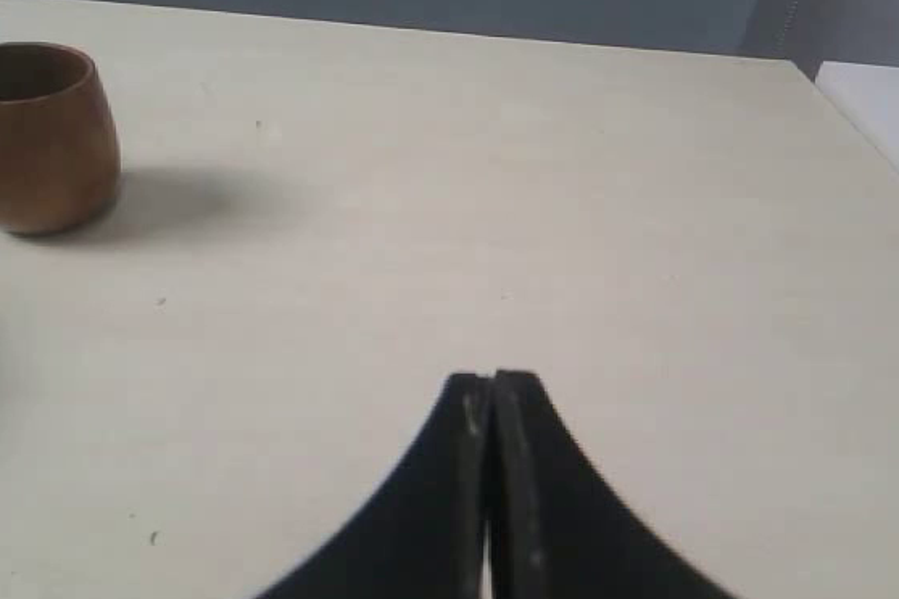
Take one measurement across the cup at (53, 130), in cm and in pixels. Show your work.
Real size ≈ 9.3 cm
Endpoints: (53, 45), (53, 231)
Size in the image = 231 - 45 = 186 px
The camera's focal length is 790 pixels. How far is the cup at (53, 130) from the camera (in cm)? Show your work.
Depth = focal length * real size / size in the image = 790 * 9.3 / 186 = 39.5 cm
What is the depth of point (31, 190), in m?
0.365
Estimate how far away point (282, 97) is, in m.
0.544
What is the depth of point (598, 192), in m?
0.493
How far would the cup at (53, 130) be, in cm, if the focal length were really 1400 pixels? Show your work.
Depth = focal length * real size / size in the image = 1400 * 9.3 / 186 = 70.0 cm
